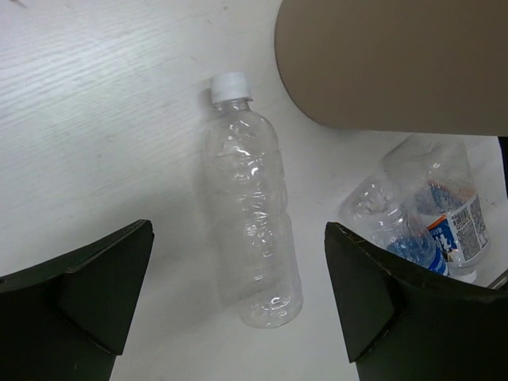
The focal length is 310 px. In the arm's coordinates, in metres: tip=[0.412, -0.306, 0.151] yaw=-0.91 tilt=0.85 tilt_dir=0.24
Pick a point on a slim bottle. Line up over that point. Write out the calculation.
Slim bottle: at (244, 160)
Spot straight below the gripper: (177, 195)
Offset right in the picture ~ 0.041 m
Offset up in the picture ~ 0.029 m
Picture right, in the arm's axes = (cos(yaw), sin(yaw)) = (cos(-0.91), sin(-0.91)) = (0.614, -0.790)
Picture up, in the arm's axes = (-sin(yaw), cos(yaw)) = (0.790, 0.614)
Move = offset right * picture right + offset up * picture up = 0.041 * (0.614, -0.790) + 0.029 * (0.790, 0.614) = (0.048, -0.015) m
Target = tip + move = (0.412, -0.306) + (0.048, -0.015) = (0.460, -0.321) m
Distance to move = sqrt(0.048**2 + (-0.015)**2) = 0.050 m
Lined up before moving (within 0.02 m)? 0.050 >= 0.02, so no
